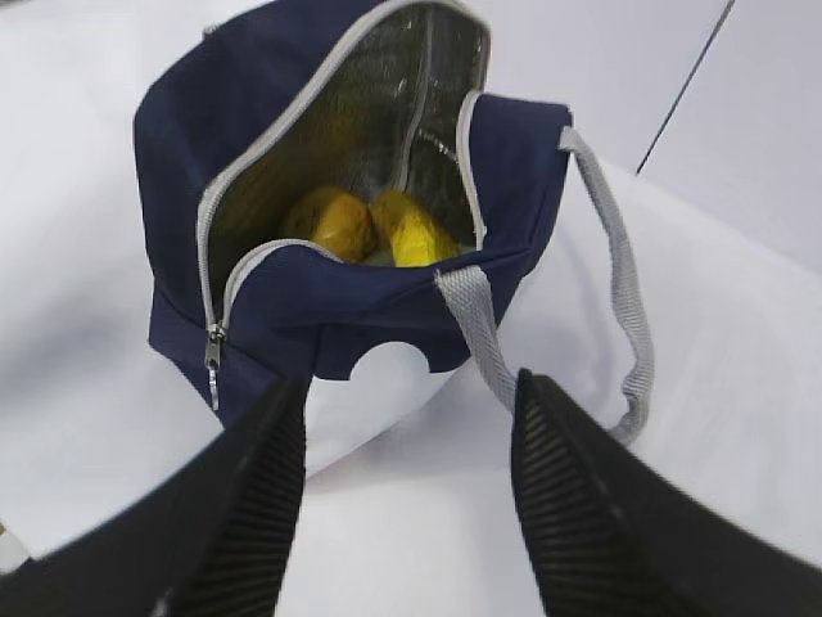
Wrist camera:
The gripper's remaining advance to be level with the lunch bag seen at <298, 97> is 9 in.
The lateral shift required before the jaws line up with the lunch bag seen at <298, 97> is 2 in left.
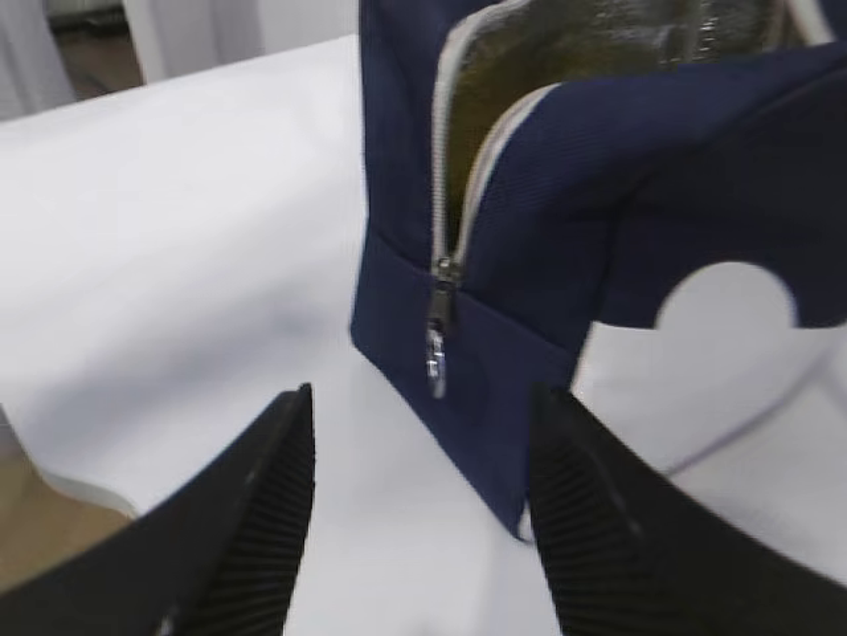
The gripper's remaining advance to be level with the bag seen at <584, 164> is 3 in.
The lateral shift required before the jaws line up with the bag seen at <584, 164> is 2 in right.
